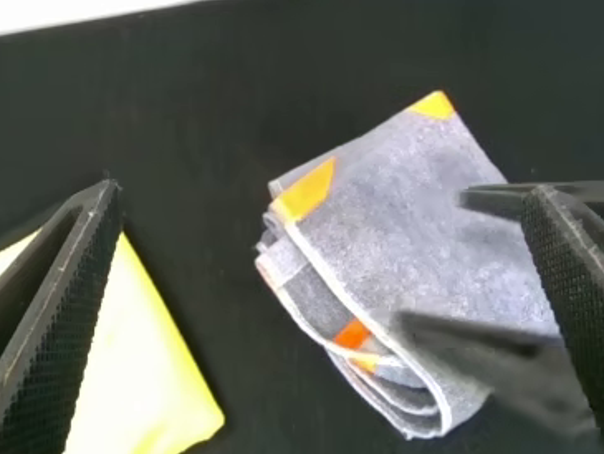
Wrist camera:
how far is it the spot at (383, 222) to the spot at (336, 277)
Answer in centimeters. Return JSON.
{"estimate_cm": 4.8}

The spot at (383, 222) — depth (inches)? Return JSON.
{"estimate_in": 13.2}

